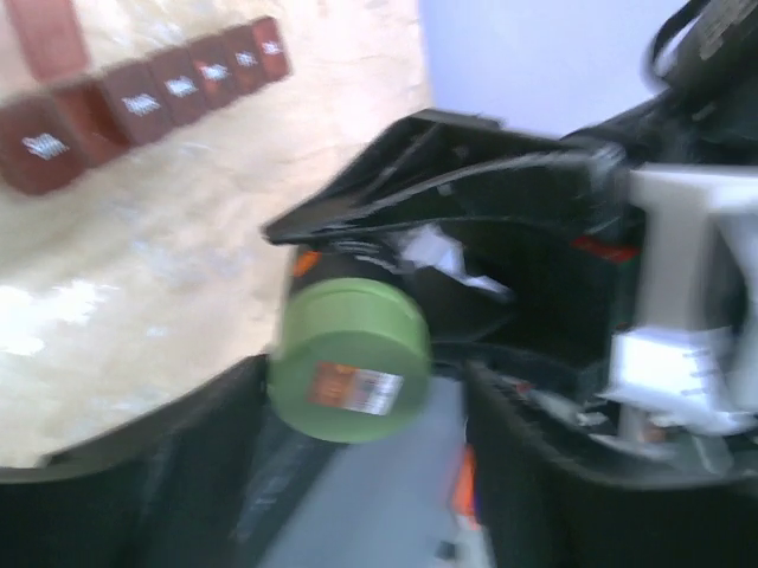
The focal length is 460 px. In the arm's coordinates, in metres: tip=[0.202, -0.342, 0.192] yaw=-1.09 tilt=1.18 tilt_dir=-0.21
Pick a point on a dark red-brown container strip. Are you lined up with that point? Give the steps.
Dark red-brown container strip: pixel (45, 24)
Spot straight below the gripper: (361, 363)
Error right in the picture ≈ -0.027 m
Error up in the picture ≈ 0.132 m
Picture right, in the arm's axes = (cos(yaw), sin(yaw)) = (cos(-1.09), sin(-1.09)) = (0.462, -0.887)
Picture up, in the arm's axes = (-sin(yaw), cos(yaw)) = (0.887, 0.462)
Move = error right × picture right + error up × picture up = -0.027 × (0.462, -0.887) + 0.132 × (0.887, 0.462) = (0.105, 0.085) m
Goal = tip + move = (0.202, -0.342) + (0.105, 0.085) = (0.307, -0.257) m
Distance to move = √(0.105² + 0.085²) = 0.135 m
Lined up (within 0.02 m)? 0.135 ≥ 0.02, so no
